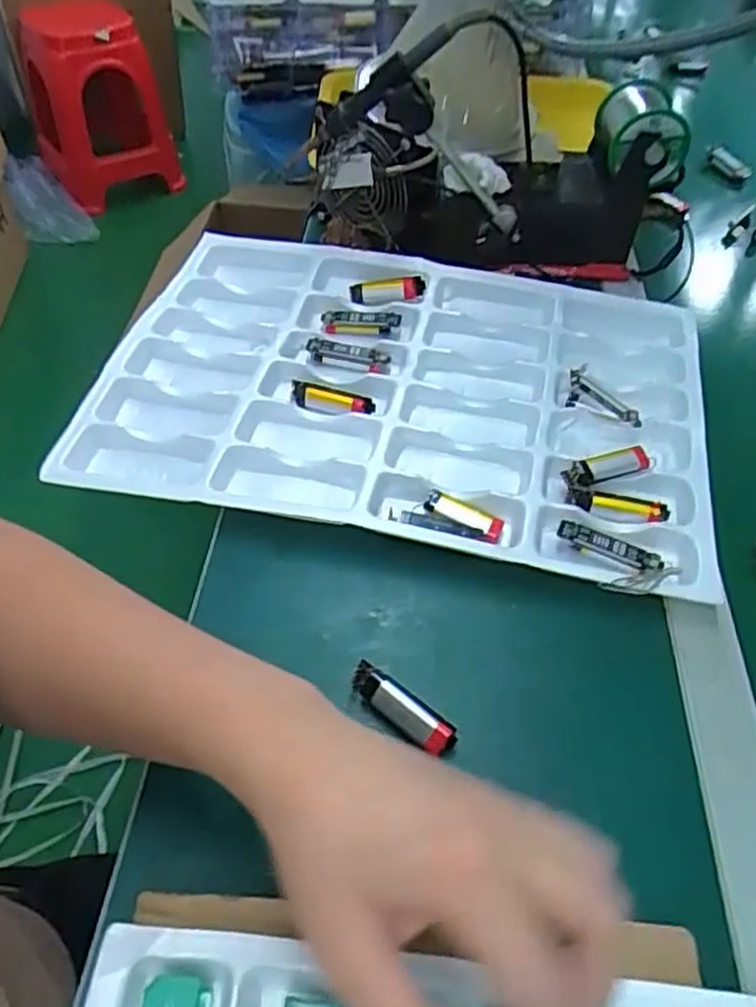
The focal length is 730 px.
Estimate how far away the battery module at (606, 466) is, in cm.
52.1
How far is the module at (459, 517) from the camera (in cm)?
49.8
